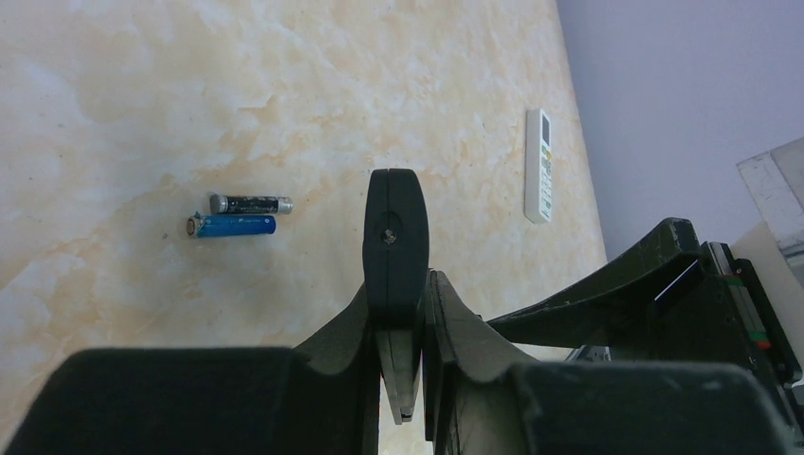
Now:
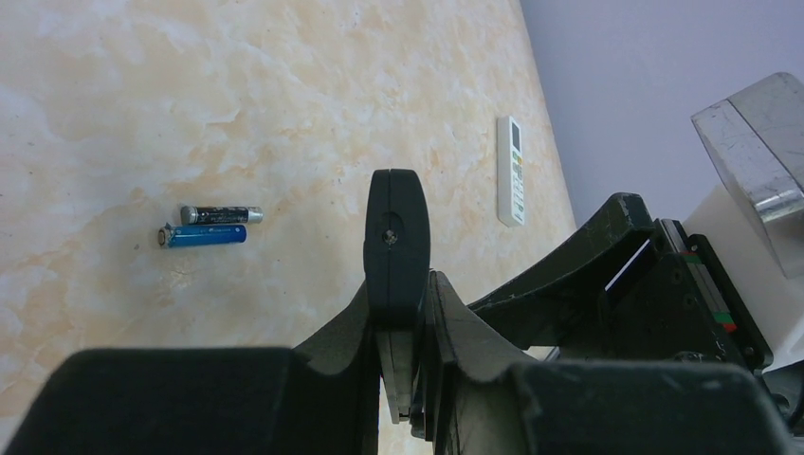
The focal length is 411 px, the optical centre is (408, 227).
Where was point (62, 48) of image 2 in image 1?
[94, 25]
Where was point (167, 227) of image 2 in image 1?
[196, 217]
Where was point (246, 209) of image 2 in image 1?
[276, 199]
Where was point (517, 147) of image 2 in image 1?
[546, 141]
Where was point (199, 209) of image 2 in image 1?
[229, 198]
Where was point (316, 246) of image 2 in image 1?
[344, 239]
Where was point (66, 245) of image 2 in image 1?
[95, 232]
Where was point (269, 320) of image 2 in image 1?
[296, 315]
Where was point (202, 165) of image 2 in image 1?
[232, 152]
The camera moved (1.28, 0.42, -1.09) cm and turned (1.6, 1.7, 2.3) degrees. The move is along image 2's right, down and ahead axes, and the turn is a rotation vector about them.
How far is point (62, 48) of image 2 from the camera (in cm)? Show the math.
Same point in image 1: (94, 25)
Lens distortion: small
With the camera's turn undone = (94, 25) rotated by (-1.6, -1.7, -2.3) degrees = (71, 48)
Parallax in x = 71 − 62 = 9 px, too small to triangulate
Depth by eye ≈ 18.2 cm
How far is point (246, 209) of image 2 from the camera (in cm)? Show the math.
Same point in image 1: (276, 199)
Lens distortion: small
With the camera's turn undone = (276, 199) rotated by (-1.6, -1.7, -2.3) degrees = (262, 216)
Parallax in x = 262 − 246 = 16 px
Pixels from centre = 262 − 408 = -146 px
Depth = (focal length × move right − pixels from centre × move ahead) / parallax = (411 × 1.28 − (-146) × (-1.09)) / 16 = (526.08 − 159.14) / 16 = 366.94 / 16 = 22.9 cm
